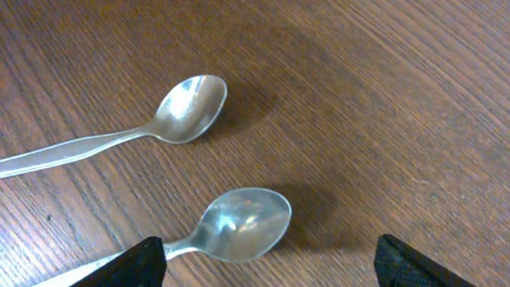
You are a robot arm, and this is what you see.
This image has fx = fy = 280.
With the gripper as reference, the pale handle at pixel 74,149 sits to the left.
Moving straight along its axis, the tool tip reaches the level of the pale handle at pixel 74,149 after 0.042 metres.
